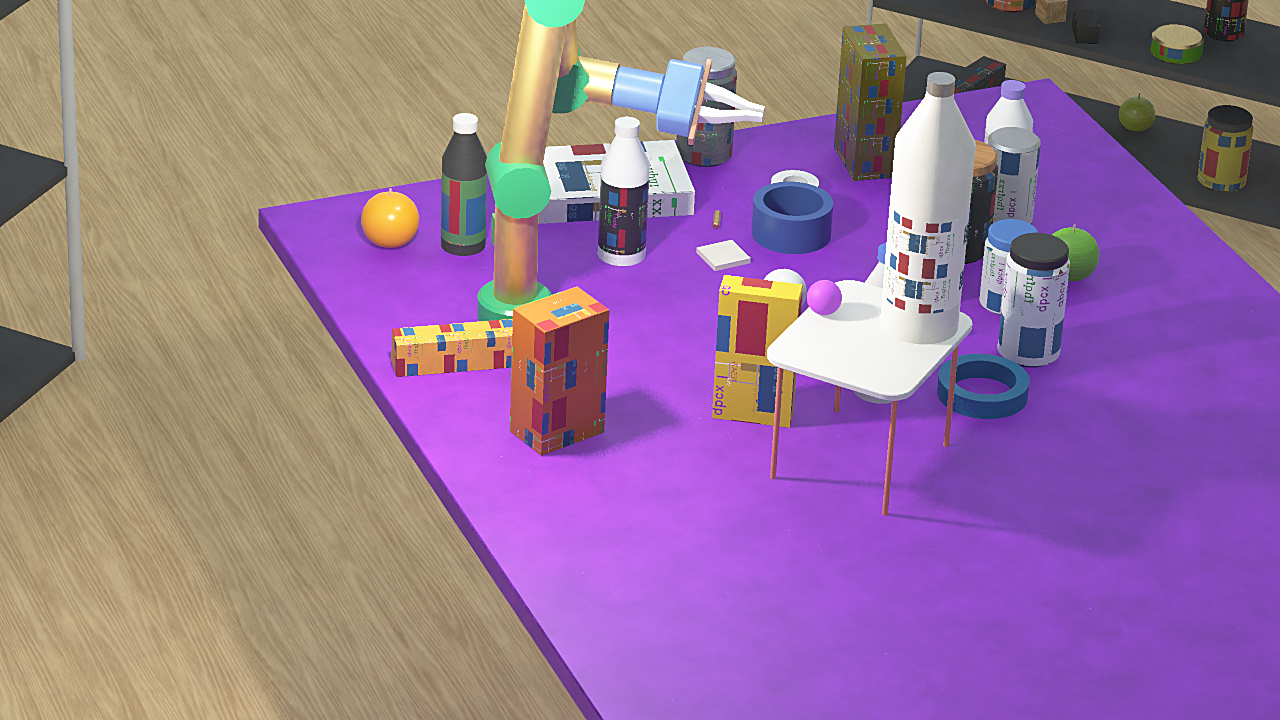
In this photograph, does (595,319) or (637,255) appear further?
(637,255)

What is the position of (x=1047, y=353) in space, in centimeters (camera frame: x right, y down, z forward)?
(48.4, -0.8, 462.7)

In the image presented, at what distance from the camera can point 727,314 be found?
14.562ft

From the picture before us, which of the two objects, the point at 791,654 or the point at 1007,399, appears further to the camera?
the point at 1007,399

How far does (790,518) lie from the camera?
4343mm

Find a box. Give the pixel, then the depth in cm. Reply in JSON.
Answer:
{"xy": [869, 100], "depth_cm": 495.6}

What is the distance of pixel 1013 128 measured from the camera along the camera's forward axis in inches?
192.70

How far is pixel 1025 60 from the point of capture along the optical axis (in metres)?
6.896

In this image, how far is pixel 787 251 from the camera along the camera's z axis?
4.846 m

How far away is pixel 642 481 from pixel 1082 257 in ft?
2.337

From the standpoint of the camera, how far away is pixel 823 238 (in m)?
4.857

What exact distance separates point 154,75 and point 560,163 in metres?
1.924

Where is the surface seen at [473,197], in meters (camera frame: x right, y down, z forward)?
(-0.204, -0.199, 4.771)

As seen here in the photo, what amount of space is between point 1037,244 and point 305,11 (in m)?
2.629

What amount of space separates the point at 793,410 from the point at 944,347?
252mm

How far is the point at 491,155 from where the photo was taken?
4594 millimetres

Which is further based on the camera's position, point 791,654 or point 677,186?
point 677,186

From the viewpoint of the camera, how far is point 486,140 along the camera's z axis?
6.562 meters
